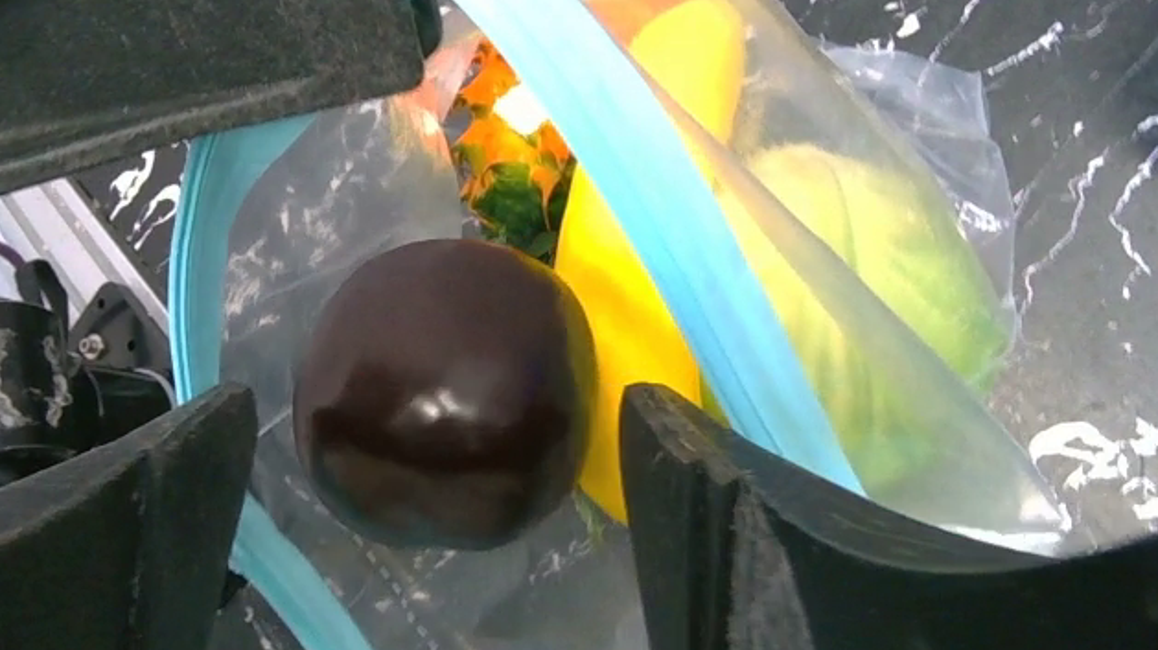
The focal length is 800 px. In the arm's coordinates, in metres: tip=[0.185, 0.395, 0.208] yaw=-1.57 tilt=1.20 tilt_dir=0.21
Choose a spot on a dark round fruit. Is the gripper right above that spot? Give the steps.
Dark round fruit: pixel (448, 371)
Going straight down, the gripper lands at: (435, 398)
Offset right in the image ~ 0.013 m
Offset up in the image ~ 0.001 m
Image right, in the arm's axes = (cos(yaw), sin(yaw)) = (cos(-1.57), sin(-1.57)) = (0.001, -1.000)
Image up, in the arm's axes = (-sin(yaw), cos(yaw)) = (1.000, 0.001)
Move = offset right * image right + offset up * image up = 0.013 * (0.001, -1.000) + 0.001 * (1.000, 0.001) = (0.001, -0.013) m
Goal = tip + move = (0.185, 0.395) + (0.001, -0.013) = (0.186, 0.382) m
Length of the move = sqrt(0.001**2 + (-0.013)**2) = 0.013 m
Lined up (within 0.02 m)? 0.013 < 0.02, so yes
